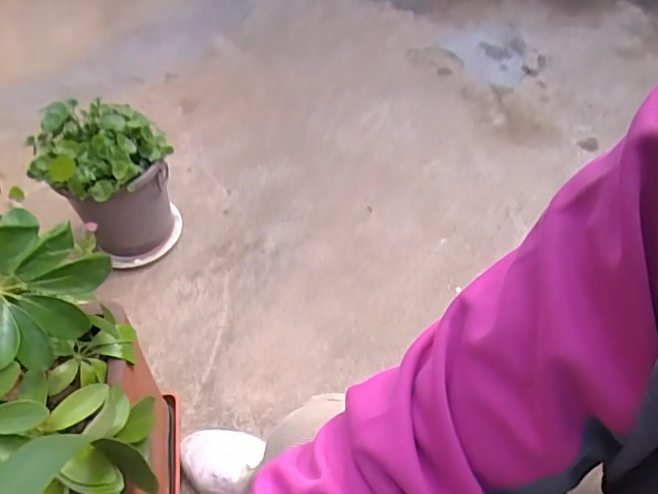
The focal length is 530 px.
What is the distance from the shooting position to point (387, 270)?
3.370ft

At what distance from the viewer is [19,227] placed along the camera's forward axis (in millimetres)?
436

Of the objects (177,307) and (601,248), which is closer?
(601,248)

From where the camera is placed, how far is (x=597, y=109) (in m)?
1.34

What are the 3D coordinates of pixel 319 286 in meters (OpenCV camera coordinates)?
(-0.018, 0.077, 1.042)

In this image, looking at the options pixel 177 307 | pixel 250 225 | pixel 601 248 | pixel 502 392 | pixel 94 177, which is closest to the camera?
pixel 601 248

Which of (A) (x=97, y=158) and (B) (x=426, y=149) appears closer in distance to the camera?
(A) (x=97, y=158)

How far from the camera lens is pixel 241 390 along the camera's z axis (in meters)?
0.88

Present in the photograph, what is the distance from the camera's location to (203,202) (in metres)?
1.16

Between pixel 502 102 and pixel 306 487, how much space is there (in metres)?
1.28

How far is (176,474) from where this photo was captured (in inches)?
30.59

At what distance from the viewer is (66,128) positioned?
3.176 ft

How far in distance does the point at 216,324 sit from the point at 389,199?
43.7 cm

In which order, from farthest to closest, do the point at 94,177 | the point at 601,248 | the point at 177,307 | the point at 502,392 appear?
the point at 177,307 > the point at 94,177 > the point at 502,392 > the point at 601,248

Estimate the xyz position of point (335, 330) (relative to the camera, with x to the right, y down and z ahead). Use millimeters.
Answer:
(12, 151, 967)

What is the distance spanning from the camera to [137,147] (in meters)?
0.95

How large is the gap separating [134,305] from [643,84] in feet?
4.53

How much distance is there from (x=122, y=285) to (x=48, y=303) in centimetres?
57.9

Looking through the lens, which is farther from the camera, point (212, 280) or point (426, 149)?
point (426, 149)

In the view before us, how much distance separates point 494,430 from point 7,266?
0.40 m

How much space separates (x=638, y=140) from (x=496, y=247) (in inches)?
34.92

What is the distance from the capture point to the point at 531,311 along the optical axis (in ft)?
0.77

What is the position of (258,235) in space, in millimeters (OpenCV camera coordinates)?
(-147, -24, 1105)
